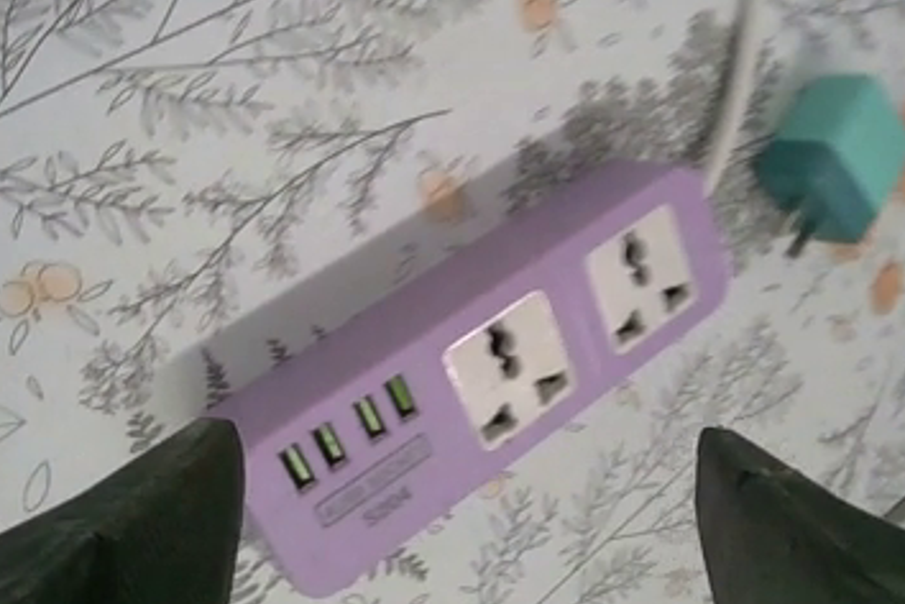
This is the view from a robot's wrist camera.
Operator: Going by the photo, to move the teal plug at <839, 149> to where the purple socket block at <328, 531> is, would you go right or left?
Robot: Left.
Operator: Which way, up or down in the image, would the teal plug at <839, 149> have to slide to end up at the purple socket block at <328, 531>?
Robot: Down.
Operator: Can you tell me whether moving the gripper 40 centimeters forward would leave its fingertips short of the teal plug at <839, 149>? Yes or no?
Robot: No.
